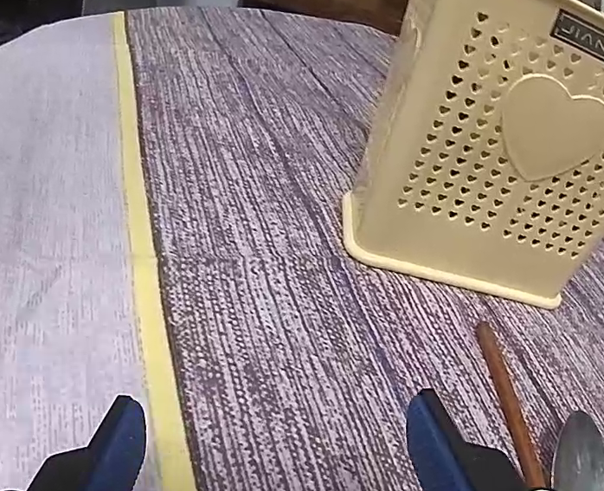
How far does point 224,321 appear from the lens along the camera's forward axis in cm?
20.8

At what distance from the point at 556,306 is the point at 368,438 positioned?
6.24 inches

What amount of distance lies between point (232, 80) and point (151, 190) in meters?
0.164

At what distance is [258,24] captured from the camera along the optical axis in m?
0.532

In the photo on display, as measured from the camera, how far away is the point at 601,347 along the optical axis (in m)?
0.262

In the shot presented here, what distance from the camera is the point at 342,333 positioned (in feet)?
0.721

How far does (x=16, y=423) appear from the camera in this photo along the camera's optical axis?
0.147 metres

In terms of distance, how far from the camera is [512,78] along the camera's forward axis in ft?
0.645

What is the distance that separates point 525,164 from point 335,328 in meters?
0.112

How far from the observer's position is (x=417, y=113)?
0.697 ft

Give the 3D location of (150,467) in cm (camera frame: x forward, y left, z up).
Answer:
(15.1, 4.7, -6.9)

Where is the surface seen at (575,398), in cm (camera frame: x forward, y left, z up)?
(22.6, -13.4, -7.3)

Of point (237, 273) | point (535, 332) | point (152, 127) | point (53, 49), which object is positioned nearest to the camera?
point (237, 273)

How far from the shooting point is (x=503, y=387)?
0.706ft

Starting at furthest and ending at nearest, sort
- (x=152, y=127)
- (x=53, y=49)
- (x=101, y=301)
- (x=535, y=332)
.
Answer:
(x=53, y=49) > (x=152, y=127) > (x=535, y=332) > (x=101, y=301)

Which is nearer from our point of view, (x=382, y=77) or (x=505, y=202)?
(x=505, y=202)

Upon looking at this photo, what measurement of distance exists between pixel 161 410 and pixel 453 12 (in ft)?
0.588

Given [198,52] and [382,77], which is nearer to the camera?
[198,52]

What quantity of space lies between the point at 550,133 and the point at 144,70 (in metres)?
0.278

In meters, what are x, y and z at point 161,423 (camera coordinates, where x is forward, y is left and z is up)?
(0.164, 0.046, -0.059)

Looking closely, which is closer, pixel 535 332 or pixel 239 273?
pixel 239 273

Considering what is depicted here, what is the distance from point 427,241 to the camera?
0.255 metres

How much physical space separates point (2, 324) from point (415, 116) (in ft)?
0.603
